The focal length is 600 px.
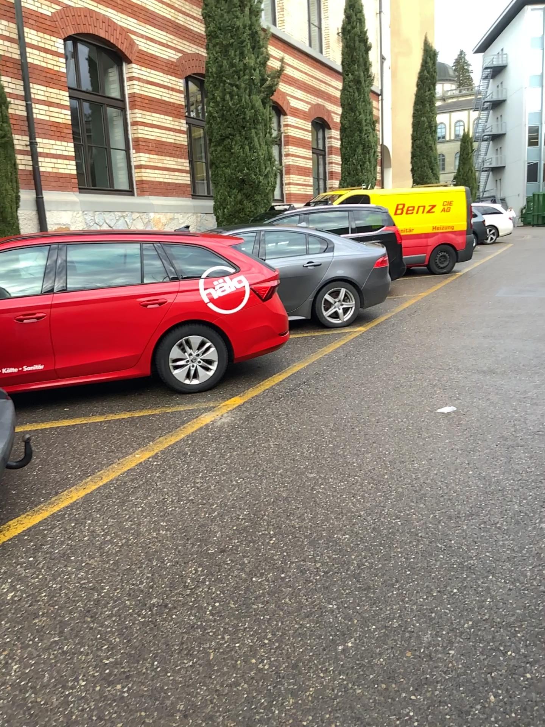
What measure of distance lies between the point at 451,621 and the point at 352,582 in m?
0.44

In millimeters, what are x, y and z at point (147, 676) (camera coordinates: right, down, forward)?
(-428, 1109, 2090)

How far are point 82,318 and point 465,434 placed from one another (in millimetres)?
3109

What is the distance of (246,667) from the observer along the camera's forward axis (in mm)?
2107

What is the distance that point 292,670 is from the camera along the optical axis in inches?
82.1

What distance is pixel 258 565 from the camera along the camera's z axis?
2.70 m

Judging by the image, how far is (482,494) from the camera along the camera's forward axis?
3.27m

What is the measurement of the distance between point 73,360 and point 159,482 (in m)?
1.83

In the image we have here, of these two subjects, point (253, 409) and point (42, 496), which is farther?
point (253, 409)

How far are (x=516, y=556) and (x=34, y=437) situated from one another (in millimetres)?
3212

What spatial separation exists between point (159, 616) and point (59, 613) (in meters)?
0.41

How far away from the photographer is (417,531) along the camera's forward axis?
2934 millimetres

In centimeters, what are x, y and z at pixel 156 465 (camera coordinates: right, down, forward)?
(-73, 70, 383)

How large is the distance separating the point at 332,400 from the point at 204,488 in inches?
69.3

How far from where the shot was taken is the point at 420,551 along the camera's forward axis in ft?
9.07

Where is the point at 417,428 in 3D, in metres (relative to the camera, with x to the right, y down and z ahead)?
(1.03, 0.52, 4.26)

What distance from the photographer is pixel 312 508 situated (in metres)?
3.21

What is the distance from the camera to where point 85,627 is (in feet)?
7.66

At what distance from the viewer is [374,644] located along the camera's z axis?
7.17 ft
